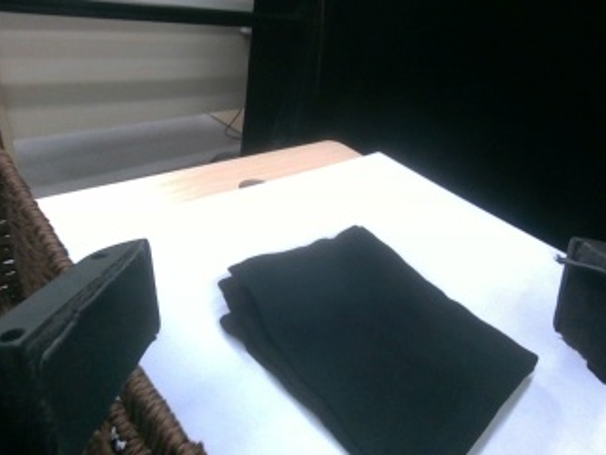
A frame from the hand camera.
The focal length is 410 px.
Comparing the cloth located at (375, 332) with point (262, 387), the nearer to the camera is point (262, 387).
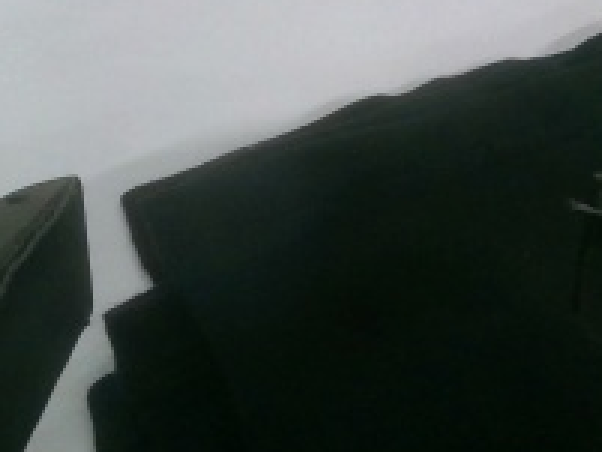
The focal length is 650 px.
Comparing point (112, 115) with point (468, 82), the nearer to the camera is point (112, 115).
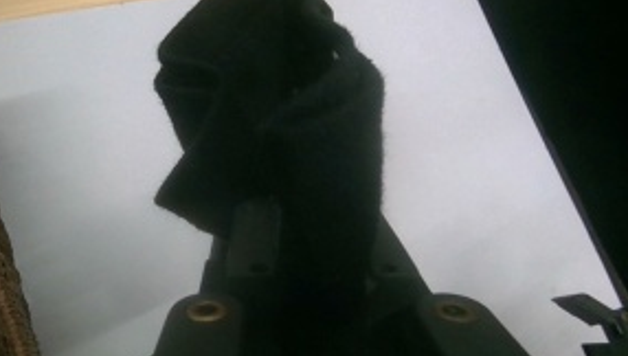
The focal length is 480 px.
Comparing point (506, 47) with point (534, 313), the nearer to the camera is point (534, 313).
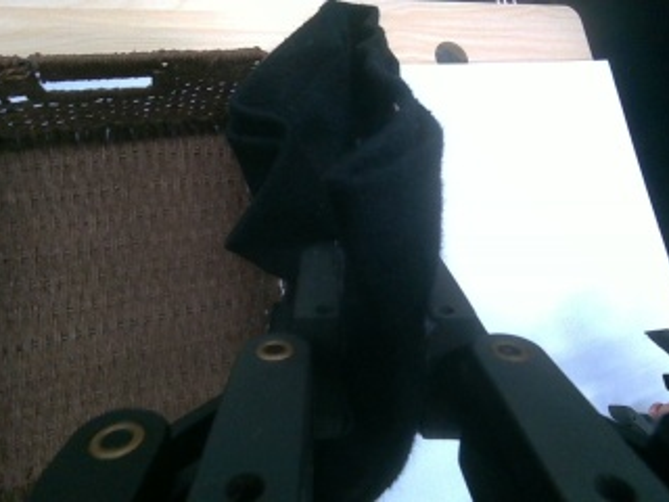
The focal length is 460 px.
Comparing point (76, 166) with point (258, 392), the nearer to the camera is point (258, 392).
